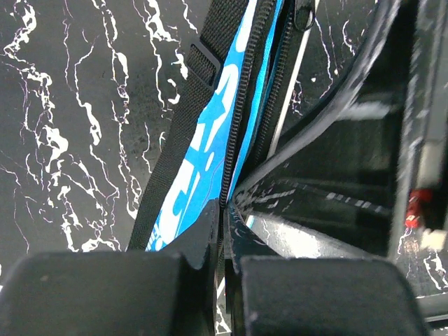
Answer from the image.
Tell me the distance between the camera and the spot at (372,232).
Answer: 11.0 cm.
What depth does the camera see the spot at (73,50) at?
Answer: 32.8 cm.
Which object, the spot at (73,146) or the spot at (346,130), has more distance to the camera?
Answer: The spot at (73,146).
Checking: how far is the spot at (239,145) from my camera right now?
Answer: 13.4 cm.
Is the spot at (60,214) less than 24 cm from the camera?
Answer: No.
